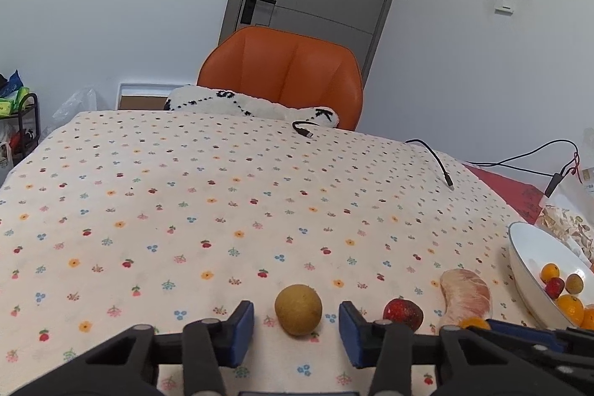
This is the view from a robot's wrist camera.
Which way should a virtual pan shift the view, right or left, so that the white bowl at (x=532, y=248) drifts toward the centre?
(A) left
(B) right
B
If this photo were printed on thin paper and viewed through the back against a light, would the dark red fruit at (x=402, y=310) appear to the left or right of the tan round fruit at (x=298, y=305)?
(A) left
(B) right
A
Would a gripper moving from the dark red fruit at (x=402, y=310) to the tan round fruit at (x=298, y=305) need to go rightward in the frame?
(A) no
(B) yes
A
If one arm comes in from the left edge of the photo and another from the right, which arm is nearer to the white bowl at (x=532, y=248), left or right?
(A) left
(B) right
B
